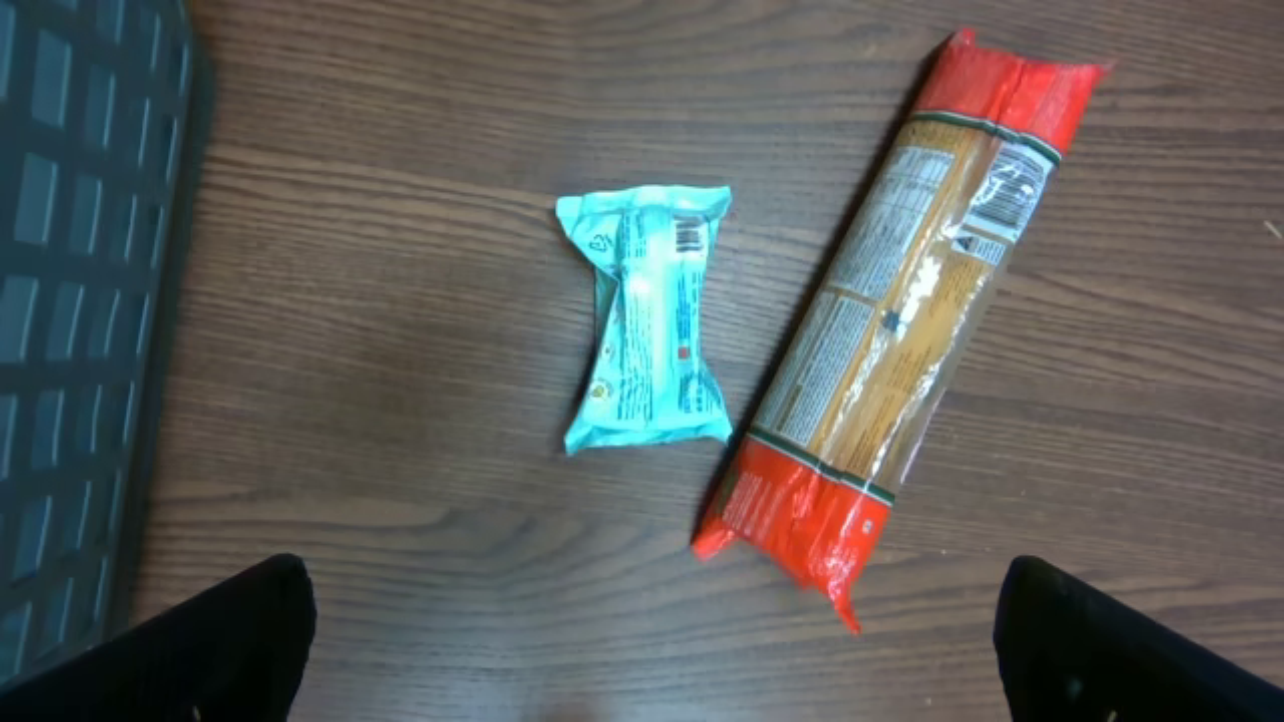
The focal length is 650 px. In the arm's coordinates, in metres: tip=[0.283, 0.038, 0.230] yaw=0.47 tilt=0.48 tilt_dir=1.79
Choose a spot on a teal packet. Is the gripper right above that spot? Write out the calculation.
Teal packet: pixel (638, 229)
Spot straight below the gripper: (583, 436)
Error right in the image ≈ 0.024 m
Error up in the image ≈ 0.096 m
Image right, in the arm's axes = (cos(yaw), sin(yaw)) = (cos(0.47), sin(0.47)) = (0.892, 0.453)
Image up, in the arm's axes = (-sin(yaw), cos(yaw)) = (-0.453, 0.892)
Move = error right × image right + error up × image up = 0.024 × (0.892, 0.453) + 0.096 × (-0.453, 0.892) = (-0.022, 0.097) m
Target = tip + move = (0.283, 0.038) + (-0.022, 0.097) = (0.261, 0.135) m
Length of the move = √((-0.022)² + 0.097²) = 0.099 m
Lined up (within 0.02 m)? 0.099 ≥ 0.02, so no
